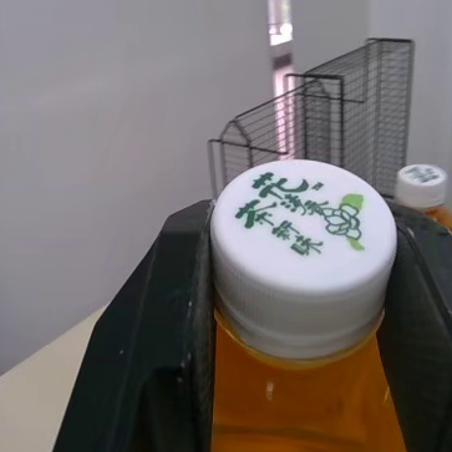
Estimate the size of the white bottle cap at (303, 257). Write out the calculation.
Actual span ≈ 3.5 cm
Opposite edges: (303, 161), (303, 357)
Span in pixels = 357 − 161 = 196 px
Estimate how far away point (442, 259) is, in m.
0.07
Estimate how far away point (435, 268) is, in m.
0.07
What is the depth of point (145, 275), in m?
0.07
